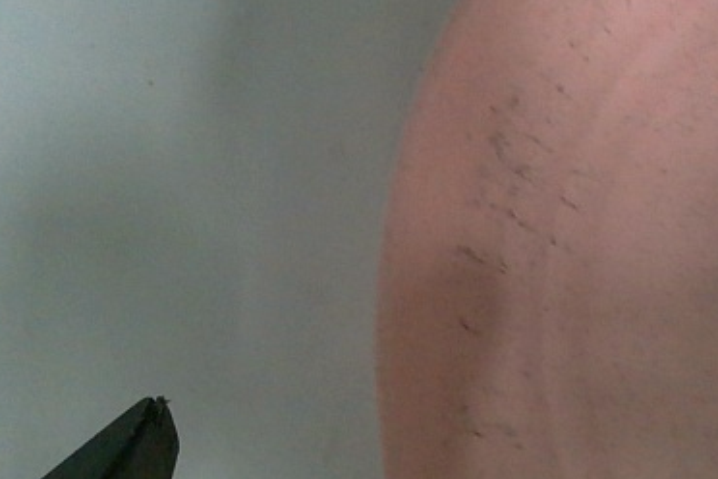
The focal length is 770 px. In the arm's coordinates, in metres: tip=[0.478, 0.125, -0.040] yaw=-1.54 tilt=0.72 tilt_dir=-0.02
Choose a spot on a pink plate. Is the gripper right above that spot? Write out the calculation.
Pink plate: at (705, 197)
Where the gripper would land: (438, 402)
Gap right in the picture ≈ 0.054 m
Gap up in the picture ≈ 0.042 m
Picture right, in the arm's axes = (cos(yaw), sin(yaw)) = (cos(-1.54), sin(-1.54)) = (0.031, -1.000)
Picture up, in the arm's axes = (-sin(yaw), cos(yaw)) = (1.000, 0.031)
Move = gap right × picture right + gap up × picture up = 0.054 × (0.031, -1.000) + 0.042 × (1.000, 0.031) = (0.044, -0.053) m
Target = tip + move = (0.478, 0.125) + (0.044, -0.053) = (0.522, 0.072) m
Length of the move = √(0.044² + (-0.053)²) = 0.069 m
Lined up (within 0.02 m)? 0.069 ≥ 0.02, so no
